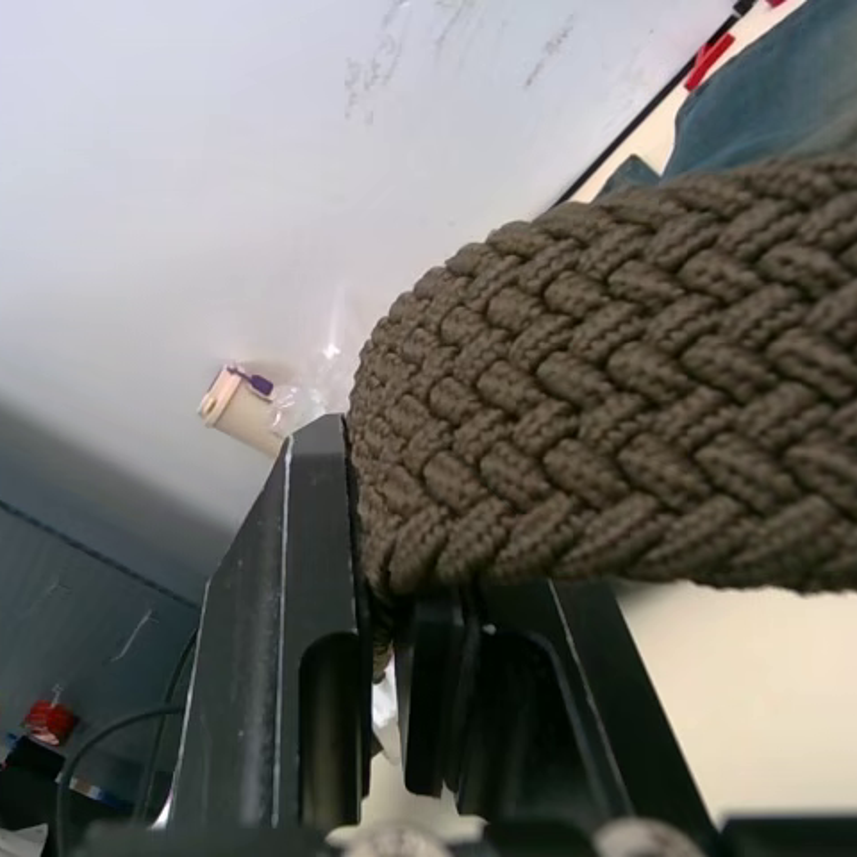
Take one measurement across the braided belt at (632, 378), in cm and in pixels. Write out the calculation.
Actual size ≈ 3.6 cm
Edges: (632, 190), (632, 577)
Size in pixels = 577 − 190 = 387 px
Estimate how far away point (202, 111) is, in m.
0.683
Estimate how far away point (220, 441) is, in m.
0.963
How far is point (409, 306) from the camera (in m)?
0.075
